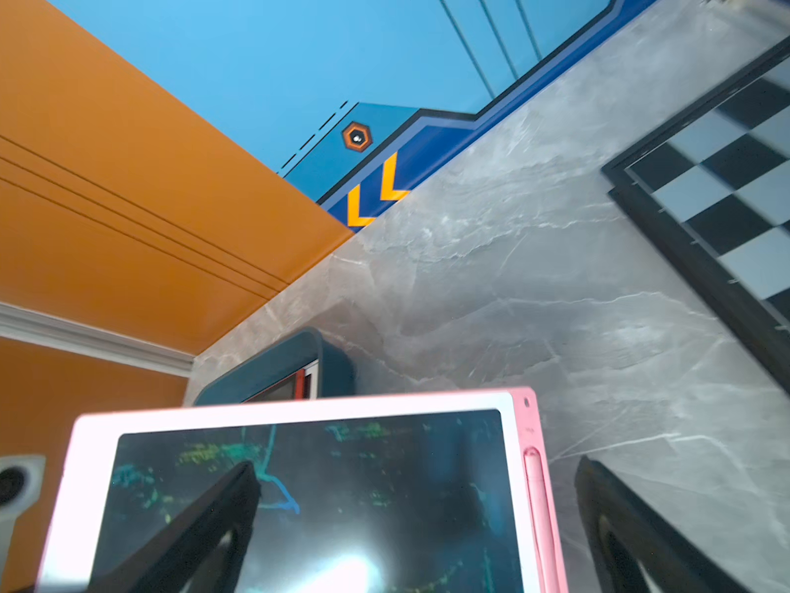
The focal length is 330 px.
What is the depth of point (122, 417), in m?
0.200
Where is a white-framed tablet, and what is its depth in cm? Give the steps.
Position in the image: (393, 483)
Edge pixels: (58, 493), (527, 491)
Apparent size = √((527 - 58)² + (493 - 491)²) = 469 px
Physical size ≈ 26.6 cm
Distance from the camera = focal length × physical size / apparent size = 330 × 26.6 / 469 = 18.7 cm
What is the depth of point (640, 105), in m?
0.356
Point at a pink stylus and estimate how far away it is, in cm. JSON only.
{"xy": [532, 455], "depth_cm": 19.3}
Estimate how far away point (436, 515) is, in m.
0.185
